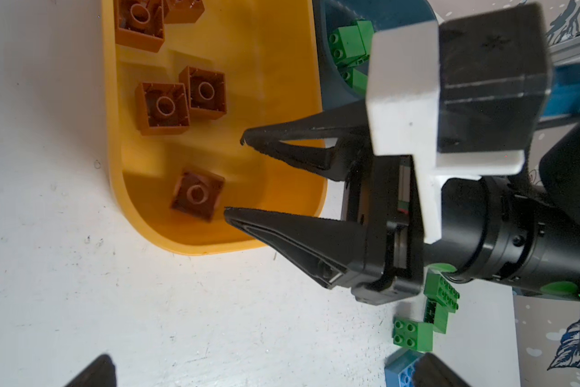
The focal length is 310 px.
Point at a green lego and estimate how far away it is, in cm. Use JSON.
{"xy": [413, 334], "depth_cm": 38.0}
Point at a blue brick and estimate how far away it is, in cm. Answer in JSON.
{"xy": [398, 371], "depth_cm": 37.1}
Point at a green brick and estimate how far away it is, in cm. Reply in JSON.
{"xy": [435, 311], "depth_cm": 44.4}
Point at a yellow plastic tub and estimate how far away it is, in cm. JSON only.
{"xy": [252, 36], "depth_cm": 30.0}
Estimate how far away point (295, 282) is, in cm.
30.8
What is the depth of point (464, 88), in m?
0.08
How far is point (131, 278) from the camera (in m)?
0.22
